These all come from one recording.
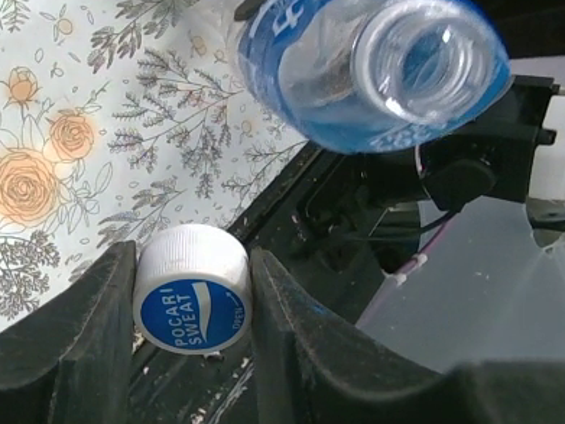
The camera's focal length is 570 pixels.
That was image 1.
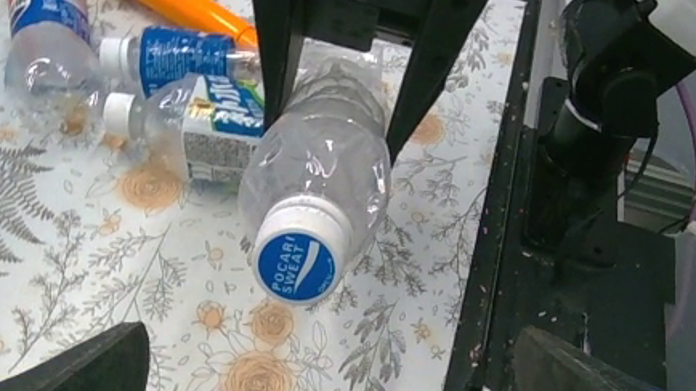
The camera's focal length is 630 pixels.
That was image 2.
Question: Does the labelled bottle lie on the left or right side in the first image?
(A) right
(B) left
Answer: (A) right

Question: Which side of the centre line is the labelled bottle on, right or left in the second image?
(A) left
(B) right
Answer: (A) left

